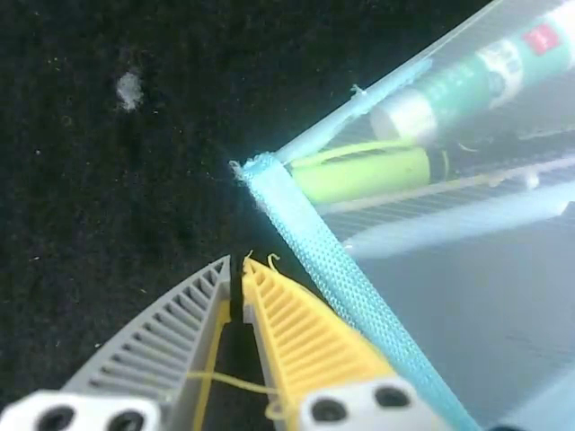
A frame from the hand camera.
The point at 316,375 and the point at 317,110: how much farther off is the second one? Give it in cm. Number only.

5.3

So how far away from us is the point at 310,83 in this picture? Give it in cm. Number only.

14.4

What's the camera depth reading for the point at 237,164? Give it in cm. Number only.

14.1

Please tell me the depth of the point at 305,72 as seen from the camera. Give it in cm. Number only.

14.4

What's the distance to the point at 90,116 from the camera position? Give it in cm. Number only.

14.2

